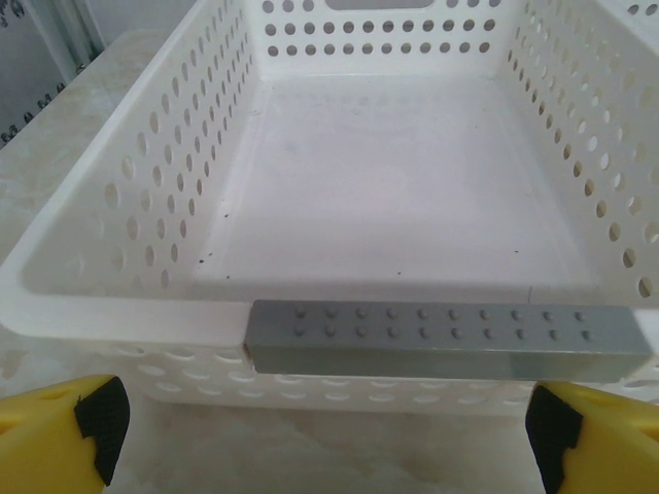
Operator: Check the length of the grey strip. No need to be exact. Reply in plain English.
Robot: 8 cm end to end.
